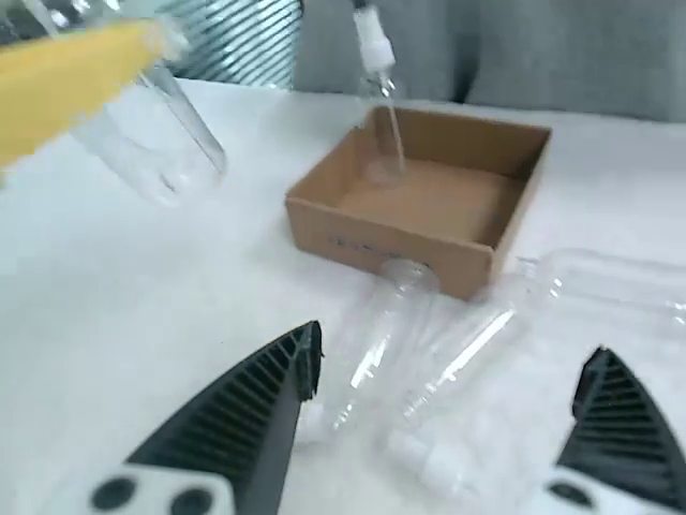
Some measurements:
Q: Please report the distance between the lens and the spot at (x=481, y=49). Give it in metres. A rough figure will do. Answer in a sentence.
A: In this image, the depth of the spot at (x=481, y=49) is roughly 0.53 m.
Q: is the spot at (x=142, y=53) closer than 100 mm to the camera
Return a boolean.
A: False
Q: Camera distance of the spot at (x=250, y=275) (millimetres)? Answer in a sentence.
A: Measured from the camera, the spot at (x=250, y=275) is 371 mm away.
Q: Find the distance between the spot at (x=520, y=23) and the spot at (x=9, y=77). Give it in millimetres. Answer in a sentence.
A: The distance of the spot at (x=520, y=23) from the spot at (x=9, y=77) is about 489 mm.
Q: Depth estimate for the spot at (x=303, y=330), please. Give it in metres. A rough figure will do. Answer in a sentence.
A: The estimated depth of the spot at (x=303, y=330) from the camera is 0.13 m.
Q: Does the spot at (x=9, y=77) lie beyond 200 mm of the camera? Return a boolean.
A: False
